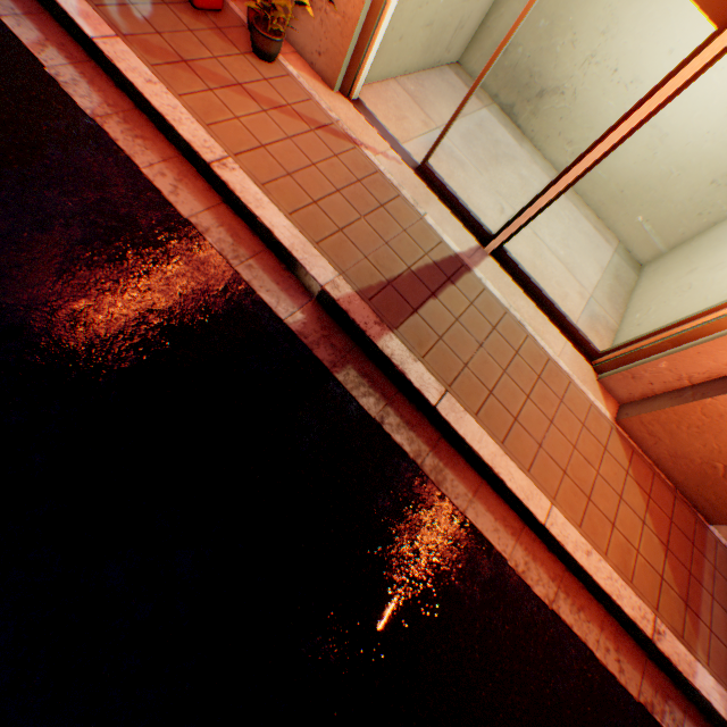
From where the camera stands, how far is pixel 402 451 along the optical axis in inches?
119

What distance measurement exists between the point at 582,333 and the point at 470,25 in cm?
471

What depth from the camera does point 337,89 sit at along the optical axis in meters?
4.11

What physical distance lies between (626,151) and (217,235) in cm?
580

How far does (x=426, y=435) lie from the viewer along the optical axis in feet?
10.4

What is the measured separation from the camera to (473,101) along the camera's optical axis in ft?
18.2

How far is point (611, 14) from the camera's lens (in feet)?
15.0

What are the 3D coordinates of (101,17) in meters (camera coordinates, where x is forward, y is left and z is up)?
(3.10, 2.23, 2.95)

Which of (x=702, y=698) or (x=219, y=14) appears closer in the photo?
(x=702, y=698)

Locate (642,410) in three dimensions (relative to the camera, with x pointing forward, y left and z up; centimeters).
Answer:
(383, -294, -50)

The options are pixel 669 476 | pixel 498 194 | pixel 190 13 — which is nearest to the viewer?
pixel 190 13

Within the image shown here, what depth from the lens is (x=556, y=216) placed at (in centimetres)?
530

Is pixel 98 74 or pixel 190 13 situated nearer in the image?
pixel 98 74

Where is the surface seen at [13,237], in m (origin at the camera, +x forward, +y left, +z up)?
(2.38, 2.30, 0.82)

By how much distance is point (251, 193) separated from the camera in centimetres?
308

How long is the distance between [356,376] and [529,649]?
2541 mm

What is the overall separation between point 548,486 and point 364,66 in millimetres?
4637

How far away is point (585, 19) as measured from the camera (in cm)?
472

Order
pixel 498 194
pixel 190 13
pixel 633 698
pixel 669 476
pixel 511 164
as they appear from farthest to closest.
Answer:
1. pixel 511 164
2. pixel 498 194
3. pixel 669 476
4. pixel 190 13
5. pixel 633 698

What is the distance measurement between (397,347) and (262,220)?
154 cm

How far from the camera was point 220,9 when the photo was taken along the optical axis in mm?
3725

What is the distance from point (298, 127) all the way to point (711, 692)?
645cm

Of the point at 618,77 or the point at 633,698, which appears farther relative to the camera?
the point at 618,77
